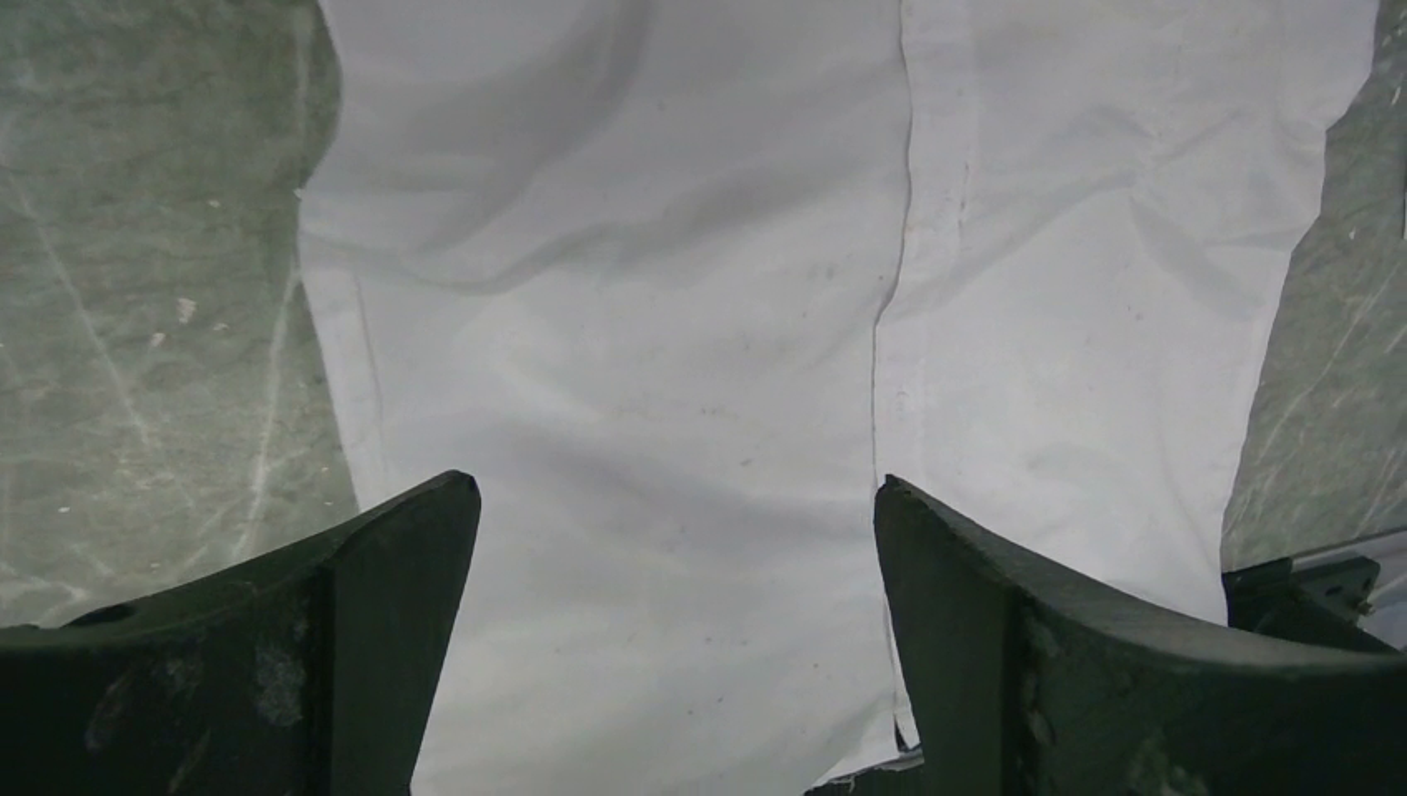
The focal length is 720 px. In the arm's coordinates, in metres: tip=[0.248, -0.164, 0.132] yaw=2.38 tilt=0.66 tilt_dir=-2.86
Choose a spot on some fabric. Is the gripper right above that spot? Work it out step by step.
Fabric: pixel (749, 252)
Where the gripper would land: (569, 353)
Offset right in the image ~ 0.066 m
Offset up in the image ~ 0.032 m
Image right, in the arm's axes = (cos(yaw), sin(yaw)) = (cos(2.38), sin(2.38)) = (-0.724, 0.690)
Image up, in the arm's axes = (-sin(yaw), cos(yaw)) = (-0.690, -0.724)
Move = offset right * image right + offset up * image up = 0.066 * (-0.724, 0.690) + 0.032 * (-0.690, -0.724) = (-0.070, 0.022) m
New position = tip + move = (0.248, -0.164) + (-0.070, 0.022) = (0.178, -0.142) m
Distance to move = sqrt((-0.070)**2 + 0.022**2) = 0.073 m
Lined up (within 0.02 m)? 0.073 >= 0.02, so no
